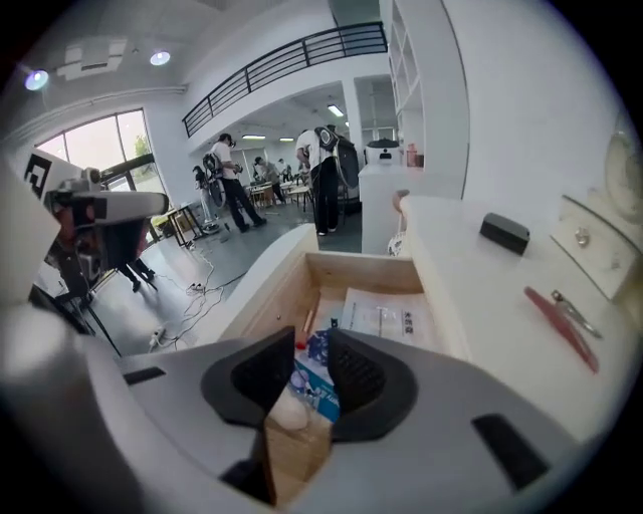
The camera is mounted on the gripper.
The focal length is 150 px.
Measure how far the spot at (447, 300) and the spot at (236, 248) are from each other. Report lengths in cm. -> About 235.1 cm.
Any thin stick in view? Return a boolean. -> True
How far does the camera sit from the spot at (205, 226)? Report lengths in cm. -> About 293.2 cm.
